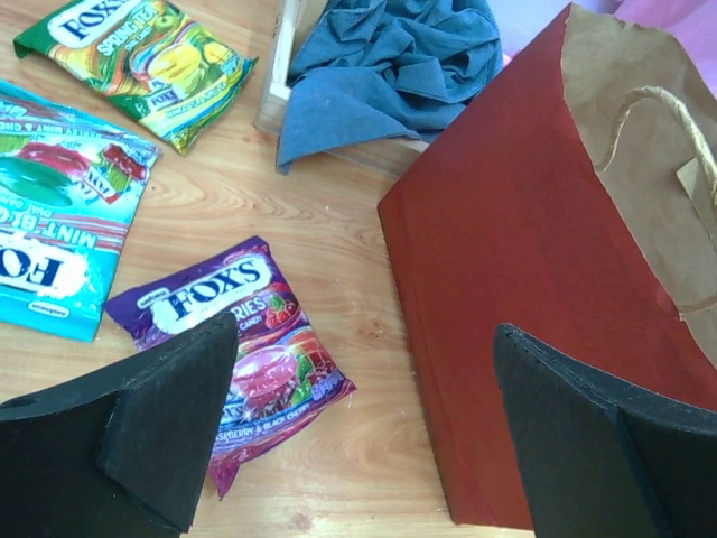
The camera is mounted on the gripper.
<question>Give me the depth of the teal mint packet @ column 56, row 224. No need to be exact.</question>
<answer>Around 30 centimeters.</answer>
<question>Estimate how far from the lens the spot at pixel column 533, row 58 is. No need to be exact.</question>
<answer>Around 25 centimeters.</answer>
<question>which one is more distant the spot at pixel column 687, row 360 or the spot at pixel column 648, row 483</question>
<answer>The spot at pixel column 687, row 360.</answer>
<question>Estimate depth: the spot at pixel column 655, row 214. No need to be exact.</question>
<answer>Around 34 centimeters.</answer>
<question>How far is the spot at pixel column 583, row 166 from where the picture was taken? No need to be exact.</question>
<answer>Around 22 centimeters.</answer>
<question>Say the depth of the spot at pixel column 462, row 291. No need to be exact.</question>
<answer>Around 33 centimeters.</answer>
